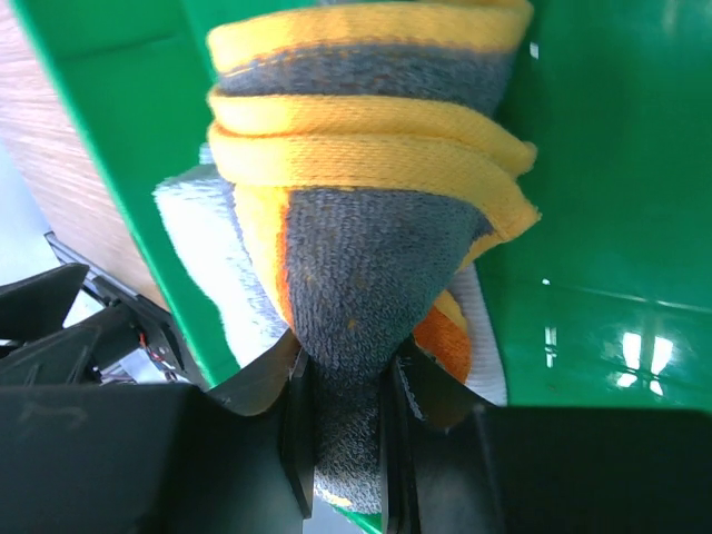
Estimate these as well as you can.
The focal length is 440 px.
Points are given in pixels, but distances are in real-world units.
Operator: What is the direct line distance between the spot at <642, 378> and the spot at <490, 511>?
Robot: 127mm
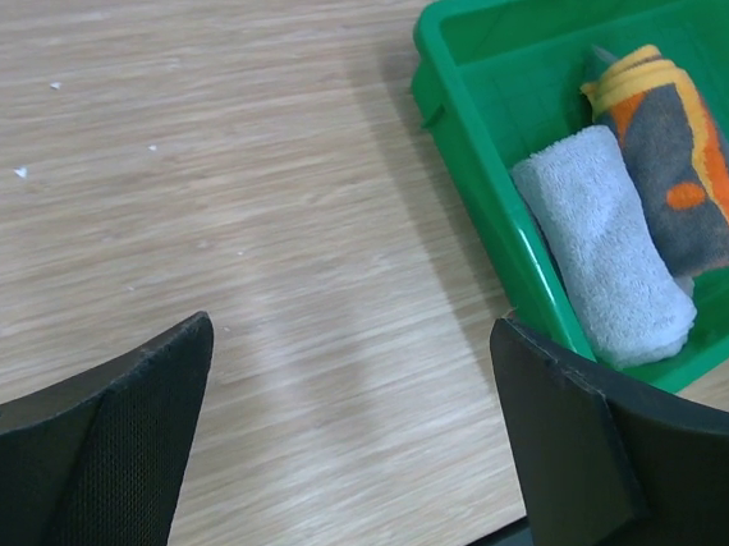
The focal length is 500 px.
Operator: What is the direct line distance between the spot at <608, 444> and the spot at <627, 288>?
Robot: 217mm
